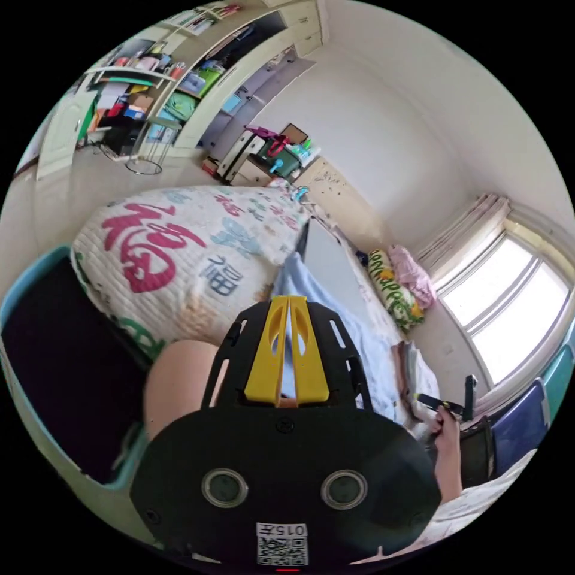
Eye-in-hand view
Answer this for the image: the surface at (145, 324) closer to the camera than the surface at (272, 146)? (Y/N) Y
Of the two, the surface at (386, 318) and the surface at (419, 222), which one is farther back? the surface at (419, 222)
If you measured from the camera, how much farther would the surface at (300, 228) be than the surface at (219, 224)? A rough figure will do. Don't use digits. ninety-one centimetres
Guess how far the surface at (218, 268) is from the lens. A rough figure will do. Don't use digits. fifty-two centimetres
